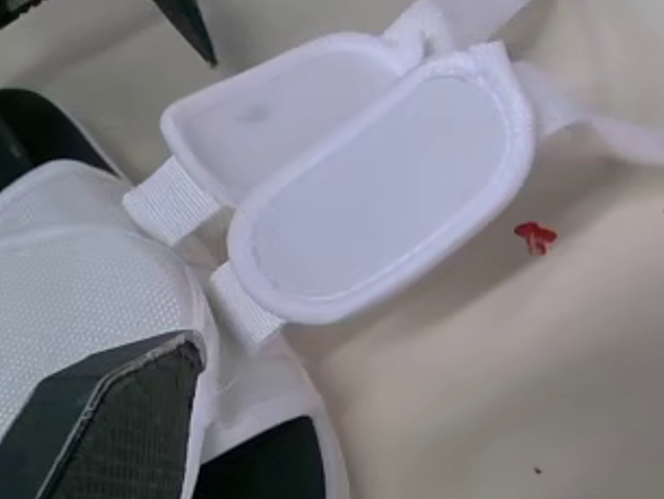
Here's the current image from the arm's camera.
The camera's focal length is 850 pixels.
From the look of it, the tiny red pin is 0.25 m from the camera.
The estimated width of the white strap at (166, 205) is 0.02 m.
From the look of it, the white strap at (166, 205) is 0.22 m from the camera.
